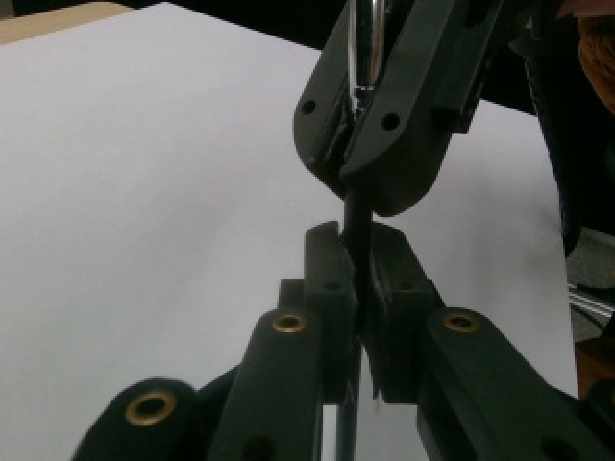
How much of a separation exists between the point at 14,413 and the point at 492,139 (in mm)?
407

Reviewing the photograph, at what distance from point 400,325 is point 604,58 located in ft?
0.576

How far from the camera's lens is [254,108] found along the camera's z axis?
0.366m

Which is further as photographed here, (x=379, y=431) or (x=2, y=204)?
(x=2, y=204)

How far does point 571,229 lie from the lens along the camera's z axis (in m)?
0.293

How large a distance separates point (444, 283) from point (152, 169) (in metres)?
0.199

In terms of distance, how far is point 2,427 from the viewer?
0.151 meters

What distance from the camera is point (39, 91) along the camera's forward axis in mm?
328

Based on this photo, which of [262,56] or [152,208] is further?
[262,56]

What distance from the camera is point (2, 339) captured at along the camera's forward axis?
17.5 centimetres

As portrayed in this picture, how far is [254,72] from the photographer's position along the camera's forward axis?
1.389 ft

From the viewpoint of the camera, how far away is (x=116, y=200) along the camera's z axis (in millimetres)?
250

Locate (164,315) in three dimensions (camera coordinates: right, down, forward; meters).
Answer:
(-0.067, 0.040, 0.197)

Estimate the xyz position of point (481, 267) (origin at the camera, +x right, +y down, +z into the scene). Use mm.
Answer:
(109, 23, 259)

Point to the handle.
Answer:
(356, 206)

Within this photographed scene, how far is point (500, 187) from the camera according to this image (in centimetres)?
33.5

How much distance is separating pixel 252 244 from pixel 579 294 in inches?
41.87

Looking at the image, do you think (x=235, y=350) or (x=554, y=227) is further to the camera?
(x=554, y=227)
